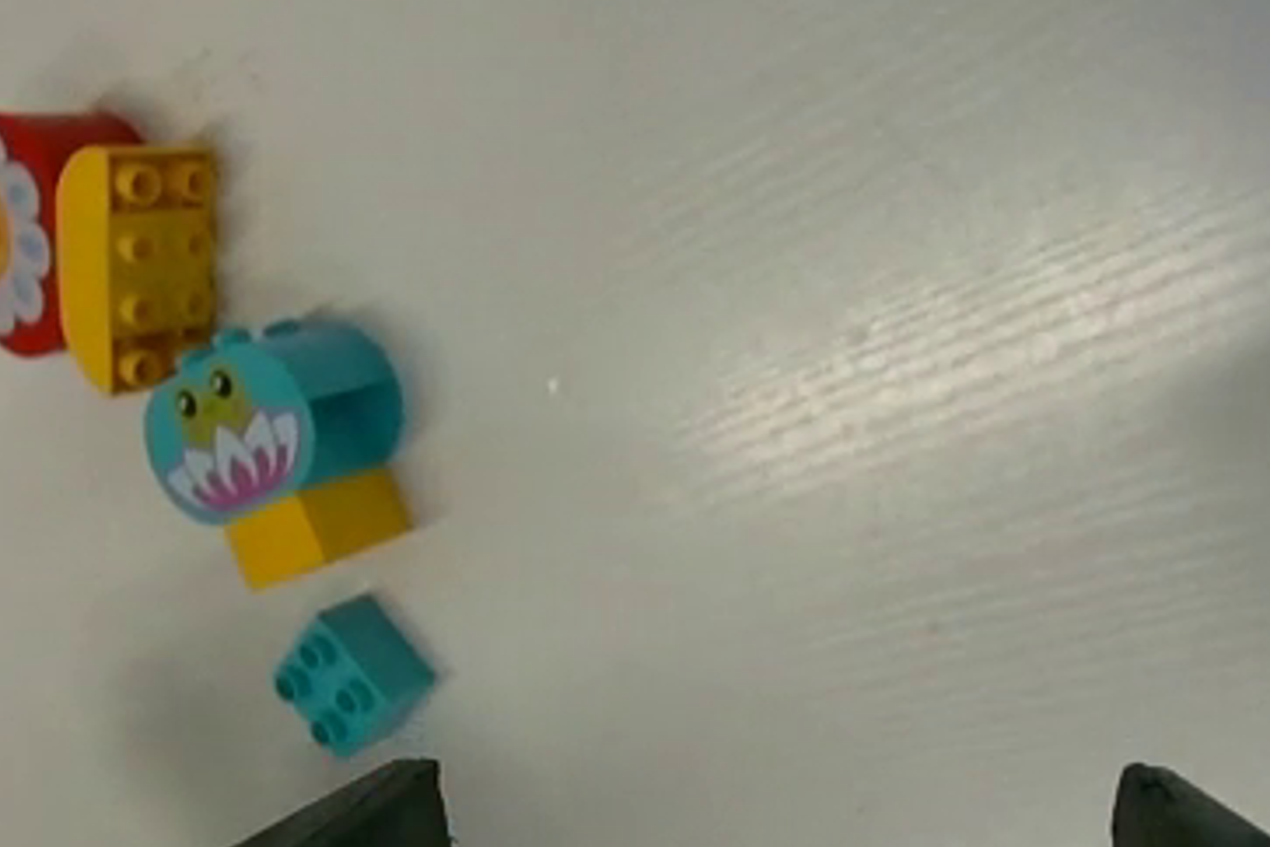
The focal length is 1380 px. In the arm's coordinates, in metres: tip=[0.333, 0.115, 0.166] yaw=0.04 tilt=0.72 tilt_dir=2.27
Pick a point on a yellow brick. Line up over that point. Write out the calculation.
Yellow brick: pixel (327, 523)
Where the gripper would land: (1162, 509)
Gap right in the image ≈ -0.201 m
Gap up in the image ≈ -0.020 m
Image right, in the arm's axes = (cos(yaw), sin(yaw)) = (cos(0.04), sin(0.04)) = (0.999, 0.040)
Image up, in the arm's axes = (-sin(yaw), cos(yaw)) = (-0.040, 0.999)
Move = gap right × image right + gap up × image up = -0.201 × (0.999, 0.040) + (-0.020) × (-0.040, 0.999) = (-0.200, -0.028) m
Target = tip + move = (0.333, 0.115) + (-0.200, -0.028) = (0.133, 0.087) m
Length of the move = √((-0.200)² + (-0.028)²) = 0.202 m
Lined up before moving (within 0.02 m)? 0.202 ≥ 0.02, so no
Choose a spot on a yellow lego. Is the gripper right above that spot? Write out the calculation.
Yellow lego: pixel (134, 264)
Where the gripper would land: (1162, 509)
Gap right in the image ≈ -0.257 m
Gap up in the image ≈ 0.041 m
Image right, in the arm's axes = (cos(yaw), sin(yaw)) = (cos(0.04), sin(0.04)) = (0.999, 0.040)
Image up, in the arm's axes = (-sin(yaw), cos(yaw)) = (-0.040, 0.999)
Move = gap right × image right + gap up × image up = -0.257 × (0.999, 0.040) + 0.041 × (-0.040, 0.999) = (-0.258, 0.031) m
Target = tip + move = (0.333, 0.115) + (-0.258, 0.031) = (0.075, 0.146) m
Length of the move = √((-0.258)² + 0.031²) = 0.260 m
Lined up (within 0.02 m)? 0.260 ≥ 0.02, so no
